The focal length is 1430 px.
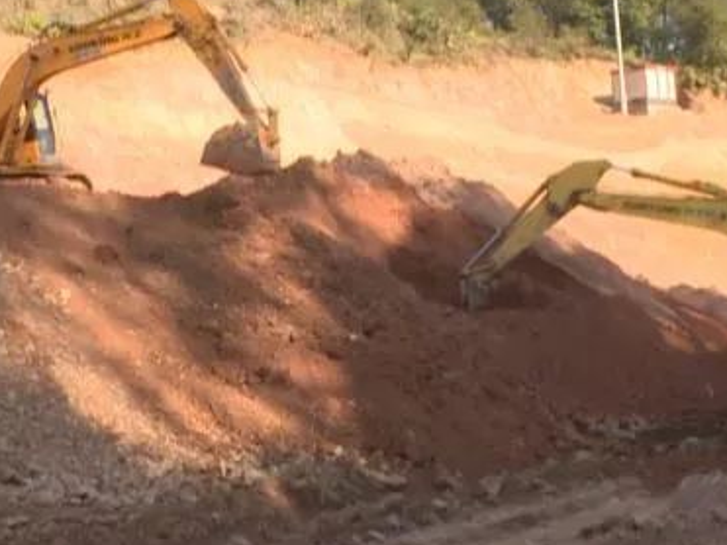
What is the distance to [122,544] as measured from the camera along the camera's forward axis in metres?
12.1

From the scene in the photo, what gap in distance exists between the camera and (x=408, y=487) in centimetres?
1520

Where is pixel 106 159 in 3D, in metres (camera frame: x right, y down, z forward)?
(-5.80, -2.55, 32.42)

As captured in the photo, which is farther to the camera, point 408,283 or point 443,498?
point 408,283

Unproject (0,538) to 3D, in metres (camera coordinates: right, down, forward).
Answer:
(-2.87, 2.10, 11.55)

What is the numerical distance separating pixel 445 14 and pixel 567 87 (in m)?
5.97

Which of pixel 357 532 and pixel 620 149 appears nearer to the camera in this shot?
pixel 357 532

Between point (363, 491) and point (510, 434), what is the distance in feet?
10.2

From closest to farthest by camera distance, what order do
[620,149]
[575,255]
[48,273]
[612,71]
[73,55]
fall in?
1. [48,273]
2. [73,55]
3. [575,255]
4. [620,149]
5. [612,71]

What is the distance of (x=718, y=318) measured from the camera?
88.6ft

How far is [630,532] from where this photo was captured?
1024 centimetres

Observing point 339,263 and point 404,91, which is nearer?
point 339,263

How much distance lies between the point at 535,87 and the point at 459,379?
34541 mm

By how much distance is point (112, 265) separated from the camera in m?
18.2

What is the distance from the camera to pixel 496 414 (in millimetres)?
17563

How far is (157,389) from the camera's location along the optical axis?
15.6 meters

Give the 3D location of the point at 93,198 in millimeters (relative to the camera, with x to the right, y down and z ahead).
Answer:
(-3848, -1053, 20464)

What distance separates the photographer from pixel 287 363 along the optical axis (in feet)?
55.3

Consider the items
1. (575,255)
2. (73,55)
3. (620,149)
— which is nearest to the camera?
(73,55)

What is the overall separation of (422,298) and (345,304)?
203 centimetres

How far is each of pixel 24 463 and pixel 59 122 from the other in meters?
21.0

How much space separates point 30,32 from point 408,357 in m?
21.8

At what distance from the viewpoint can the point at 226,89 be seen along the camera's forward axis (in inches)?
804
